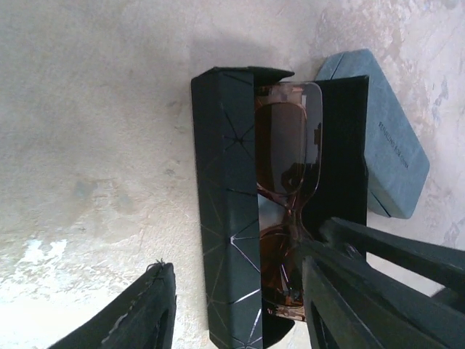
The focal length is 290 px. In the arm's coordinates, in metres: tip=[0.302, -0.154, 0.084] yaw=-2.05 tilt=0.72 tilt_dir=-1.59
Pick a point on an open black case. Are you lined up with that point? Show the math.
Open black case: at (225, 203)
Going straight down, the gripper lands at: (153, 224)
Offset right in the picture: about 0.028 m
Offset up in the picture: about 0.012 m
Picture right, in the arm's axes = (cos(yaw), sin(yaw)) = (cos(-2.05), sin(-2.05)) = (-0.461, -0.887)
Picture up, in the arm's axes = (-sin(yaw), cos(yaw)) = (0.887, -0.461)
Move = offset right * picture right + offset up * picture up = 0.028 * (-0.461, -0.887) + 0.012 * (0.887, -0.461) = (-0.002, -0.030) m
Target = tip + move = (0.302, -0.154) + (-0.002, -0.030) = (0.300, -0.184) m
Length of the move = sqrt((-0.002)^2 + (-0.030)^2) = 0.030 m
Lined up (within 0.02 m)? 0.030 >= 0.02, so no
